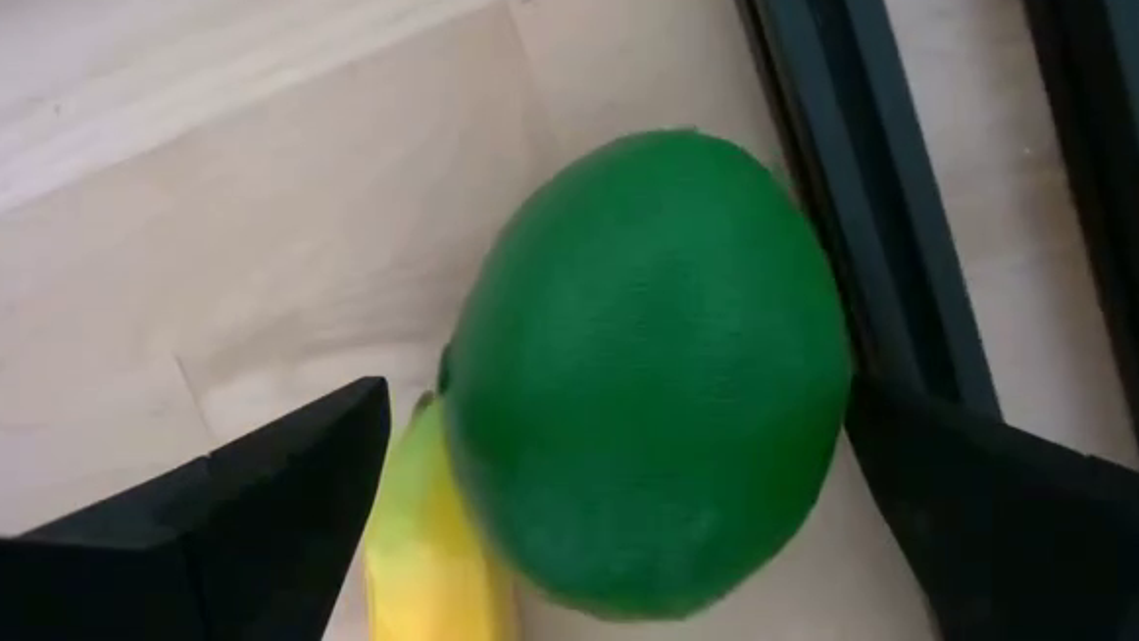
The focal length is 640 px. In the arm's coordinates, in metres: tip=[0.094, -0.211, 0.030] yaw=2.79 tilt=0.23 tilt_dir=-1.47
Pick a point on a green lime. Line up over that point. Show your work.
Green lime: pixel (649, 371)
Going straight down, the gripper lands at: (616, 399)
Gap right in the picture ≈ 0.004 m
Gap up in the picture ≈ 0.010 m
Picture right, in the arm's axes = (cos(yaw), sin(yaw)) = (cos(2.79), sin(2.79)) = (-0.939, 0.344)
Picture up, in the arm's axes = (-sin(yaw), cos(yaw)) = (-0.344, -0.939)
Move = gap right · picture right + gap up · picture up = 0.004 · (-0.939, 0.344) + 0.010 · (-0.344, -0.939) = (-0.007, -0.008) m
Goal = tip + move = (0.094, -0.211) + (-0.007, -0.008) = (0.087, -0.219) m
Length of the move = √((-0.007)² + (-0.008)²) = 0.011 m
Lined up already (within 0.02 m)? 0.011 < 0.02, so yes
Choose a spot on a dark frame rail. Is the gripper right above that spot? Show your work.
Dark frame rail: pixel (867, 169)
Going straight down, the gripper lands at: (616, 399)
Gap right in the picture ≈ 0.046 m
Gap up in the picture ≈ 0.039 m
Picture right, in the arm's axes = (cos(yaw), sin(yaw)) = (cos(2.79), sin(2.79)) = (-0.939, 0.344)
Picture up, in the arm's axes = (-sin(yaw), cos(yaw)) = (-0.344, -0.939)
Move = gap right · picture right + gap up · picture up = 0.046 · (-0.939, 0.344) + 0.039 · (-0.344, -0.939) = (-0.057, -0.021) m
Goal = tip + move = (0.094, -0.211) + (-0.057, -0.021) = (0.037, -0.232) m
Length of the move = √((-0.057)² + (-0.021)²) = 0.061 m
Lined up (within 0.02 m)? 0.061 ≥ 0.02, so no
